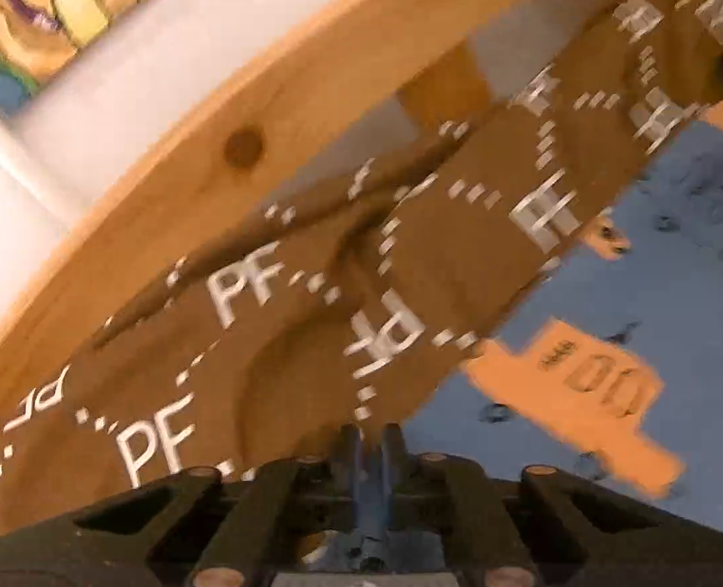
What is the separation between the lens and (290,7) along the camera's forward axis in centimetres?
31.0

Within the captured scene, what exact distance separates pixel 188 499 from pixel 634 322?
18.9 cm

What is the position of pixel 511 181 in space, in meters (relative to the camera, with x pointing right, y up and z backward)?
(0.077, 0.058, -0.242)

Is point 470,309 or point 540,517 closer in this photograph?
point 540,517

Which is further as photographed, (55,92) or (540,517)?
(55,92)

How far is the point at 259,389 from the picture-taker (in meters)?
0.187

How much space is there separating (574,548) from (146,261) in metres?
0.232

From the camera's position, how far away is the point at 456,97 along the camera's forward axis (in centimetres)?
27.9

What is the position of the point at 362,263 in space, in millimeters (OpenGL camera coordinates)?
(0, 14, -224)

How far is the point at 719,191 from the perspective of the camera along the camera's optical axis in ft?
0.656

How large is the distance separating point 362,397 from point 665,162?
20.5 cm

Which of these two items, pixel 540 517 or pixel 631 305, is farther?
pixel 631 305

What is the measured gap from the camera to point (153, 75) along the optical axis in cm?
28.7

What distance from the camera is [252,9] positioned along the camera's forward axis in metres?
0.299

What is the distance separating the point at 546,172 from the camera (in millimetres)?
243

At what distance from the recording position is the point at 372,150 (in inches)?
10.38

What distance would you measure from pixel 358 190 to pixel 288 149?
54mm

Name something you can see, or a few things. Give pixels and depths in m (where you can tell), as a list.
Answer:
- pants [294,321]: 0.201 m
- wooden headboard [200,135]
- blue bedcover [694,268]: 0.190 m
